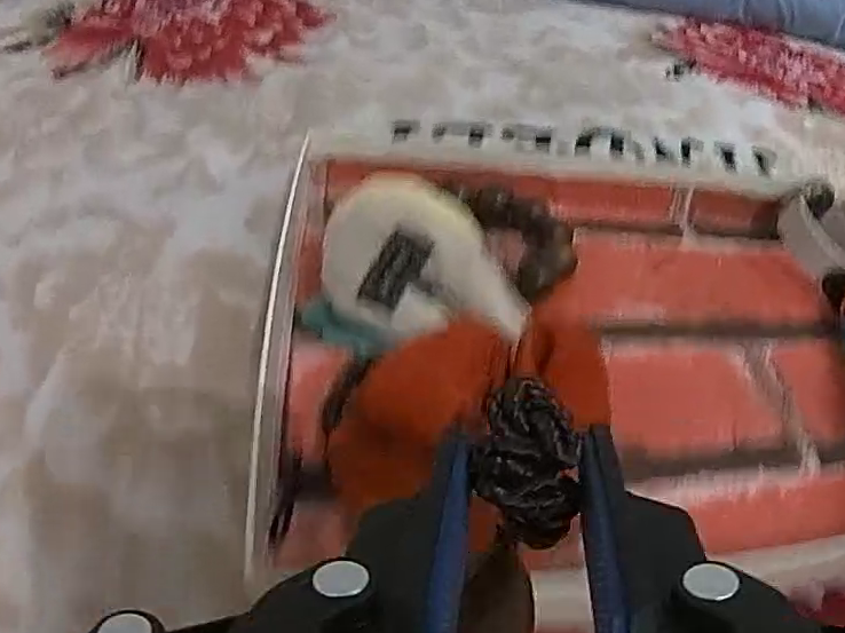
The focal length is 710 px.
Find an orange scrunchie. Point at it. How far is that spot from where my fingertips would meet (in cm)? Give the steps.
Where the fingertips would meet: pixel (522, 457), depth: about 13.1 cm
Orange scrunchie: pixel (431, 389), depth: about 20.0 cm
Forward = object depth - fingertip depth = 20.0 - 13.1 = 6.9 cm
Right of the fingertips: about -2.6 cm
Down from the fingertips: about -0.2 cm
Total distance = sqrt(forward^2 + right^2 + down^2) = sqrt(6.9^2 + (-2.6)^2 + (-0.2)^2) = 7.4 cm
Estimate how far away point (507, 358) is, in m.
0.22
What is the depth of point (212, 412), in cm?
23.6
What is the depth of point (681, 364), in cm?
30.2
